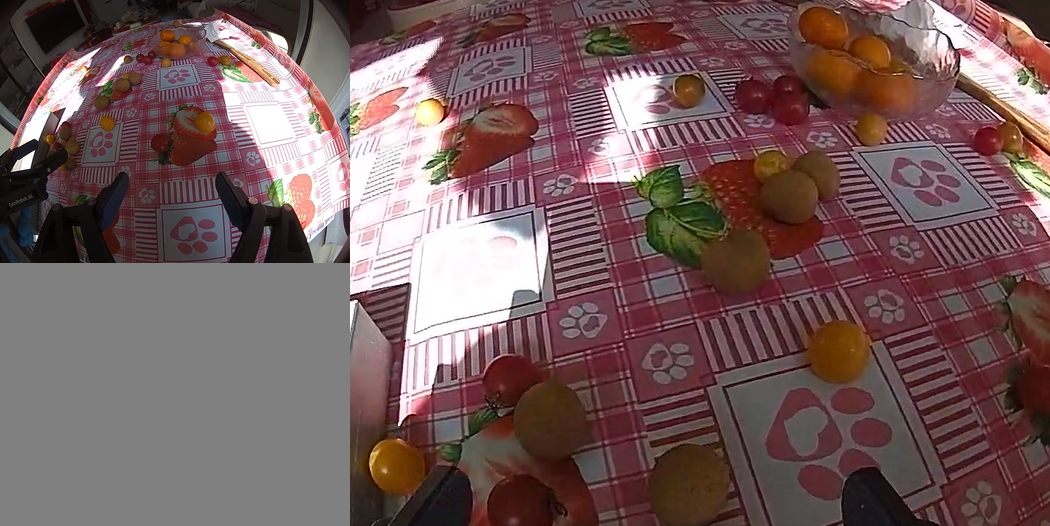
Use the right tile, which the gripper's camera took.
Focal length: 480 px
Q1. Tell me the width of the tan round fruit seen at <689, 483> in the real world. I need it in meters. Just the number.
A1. 0.026

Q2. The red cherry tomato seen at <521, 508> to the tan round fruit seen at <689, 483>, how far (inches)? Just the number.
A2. 2.1

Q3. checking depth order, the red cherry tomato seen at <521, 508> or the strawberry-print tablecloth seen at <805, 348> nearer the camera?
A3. red cherry tomato

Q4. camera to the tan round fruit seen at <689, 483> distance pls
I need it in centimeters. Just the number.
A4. 13.6

